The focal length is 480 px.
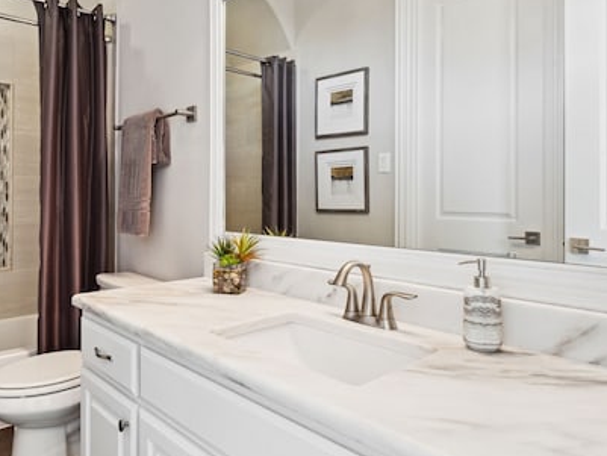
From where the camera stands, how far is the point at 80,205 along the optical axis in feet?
7.26

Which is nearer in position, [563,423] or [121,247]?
[563,423]

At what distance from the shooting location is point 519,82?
1.09m

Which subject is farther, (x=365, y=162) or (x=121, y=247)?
(x=121, y=247)

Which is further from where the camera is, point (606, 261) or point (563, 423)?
point (606, 261)

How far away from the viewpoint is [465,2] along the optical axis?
3.79ft

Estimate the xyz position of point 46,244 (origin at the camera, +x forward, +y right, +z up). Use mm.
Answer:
(2107, -1213, -80)

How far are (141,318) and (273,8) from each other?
1103 millimetres

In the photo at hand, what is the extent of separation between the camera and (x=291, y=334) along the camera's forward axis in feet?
4.24

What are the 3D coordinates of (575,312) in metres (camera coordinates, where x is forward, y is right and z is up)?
(1.00, 0.51, -0.16)

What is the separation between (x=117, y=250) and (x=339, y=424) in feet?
6.75

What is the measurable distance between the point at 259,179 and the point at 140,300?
1.93 ft

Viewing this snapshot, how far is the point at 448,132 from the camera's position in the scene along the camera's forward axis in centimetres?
121

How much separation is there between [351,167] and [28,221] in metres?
2.28

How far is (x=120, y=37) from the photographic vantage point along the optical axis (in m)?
2.39

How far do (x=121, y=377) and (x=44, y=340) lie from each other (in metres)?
1.19

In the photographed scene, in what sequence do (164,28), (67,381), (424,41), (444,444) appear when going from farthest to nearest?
(164,28), (67,381), (424,41), (444,444)

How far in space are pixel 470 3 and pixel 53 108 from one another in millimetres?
1821

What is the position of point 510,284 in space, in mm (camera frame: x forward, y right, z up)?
(1099, 435, -117)

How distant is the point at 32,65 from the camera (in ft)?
8.91

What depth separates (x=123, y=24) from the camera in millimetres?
2357

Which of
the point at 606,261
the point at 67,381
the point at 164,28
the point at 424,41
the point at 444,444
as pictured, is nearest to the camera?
the point at 444,444

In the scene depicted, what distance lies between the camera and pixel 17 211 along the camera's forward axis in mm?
2695
